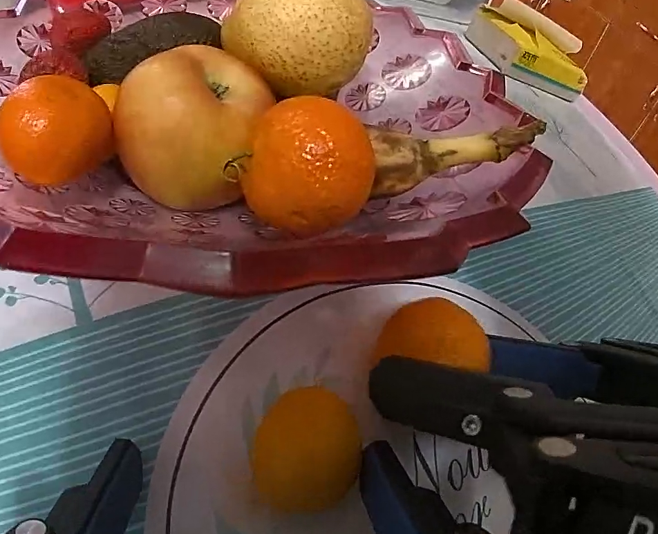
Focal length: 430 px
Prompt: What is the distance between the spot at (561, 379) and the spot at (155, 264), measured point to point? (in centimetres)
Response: Estimated: 13.0 centimetres.

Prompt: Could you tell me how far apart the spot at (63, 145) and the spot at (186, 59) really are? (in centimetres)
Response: Around 5.3 centimetres.

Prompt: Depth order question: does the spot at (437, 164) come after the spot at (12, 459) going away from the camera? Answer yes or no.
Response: yes

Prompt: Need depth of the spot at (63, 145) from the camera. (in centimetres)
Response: The camera is 11.9 centimetres from the spot at (63, 145).

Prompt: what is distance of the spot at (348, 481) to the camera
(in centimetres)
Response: 10.2 centimetres from the camera.

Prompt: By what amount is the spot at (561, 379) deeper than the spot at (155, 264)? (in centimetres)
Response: Approximately 5.4 centimetres.

